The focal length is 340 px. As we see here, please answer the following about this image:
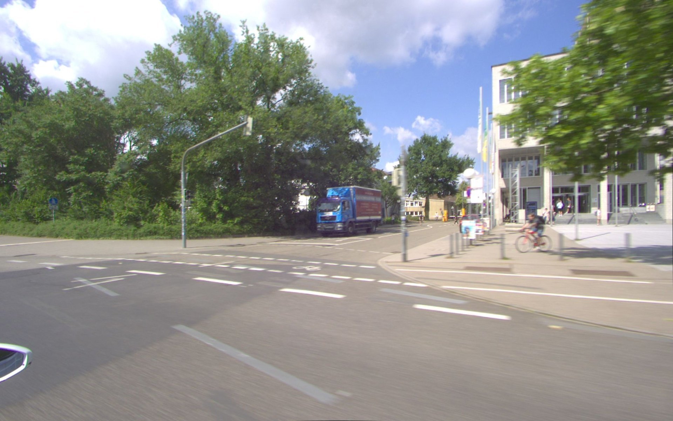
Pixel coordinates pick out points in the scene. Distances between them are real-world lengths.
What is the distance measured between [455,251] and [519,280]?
22.9 ft

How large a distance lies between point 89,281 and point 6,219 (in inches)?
1432

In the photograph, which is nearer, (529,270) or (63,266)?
(529,270)

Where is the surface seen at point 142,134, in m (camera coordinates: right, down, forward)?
(-14.43, -5.89, 25.58)

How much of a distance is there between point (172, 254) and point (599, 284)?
14403mm

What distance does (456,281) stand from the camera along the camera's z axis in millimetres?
8405

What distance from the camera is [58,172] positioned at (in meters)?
30.5

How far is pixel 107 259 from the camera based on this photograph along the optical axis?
12.9m

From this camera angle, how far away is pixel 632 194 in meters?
40.9

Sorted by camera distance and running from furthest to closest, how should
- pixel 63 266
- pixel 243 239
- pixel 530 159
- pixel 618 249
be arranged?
pixel 530 159, pixel 243 239, pixel 618 249, pixel 63 266

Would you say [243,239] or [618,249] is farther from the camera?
[243,239]

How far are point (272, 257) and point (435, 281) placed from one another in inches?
268

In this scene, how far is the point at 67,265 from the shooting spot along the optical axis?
11.3 metres

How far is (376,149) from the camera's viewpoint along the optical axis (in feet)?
165

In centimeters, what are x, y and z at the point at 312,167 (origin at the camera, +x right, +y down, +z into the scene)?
(-229, -449, 3266)

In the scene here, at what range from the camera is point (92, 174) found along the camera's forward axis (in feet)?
85.2

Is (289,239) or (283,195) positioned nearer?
(289,239)

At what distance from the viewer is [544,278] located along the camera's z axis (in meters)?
8.49

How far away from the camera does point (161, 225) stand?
23948mm

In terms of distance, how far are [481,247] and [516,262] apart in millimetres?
6258

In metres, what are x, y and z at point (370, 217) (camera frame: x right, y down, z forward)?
(2.94, 0.03, 30.31)

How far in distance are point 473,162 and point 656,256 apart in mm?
67932

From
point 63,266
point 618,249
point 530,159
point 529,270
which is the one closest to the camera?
point 529,270
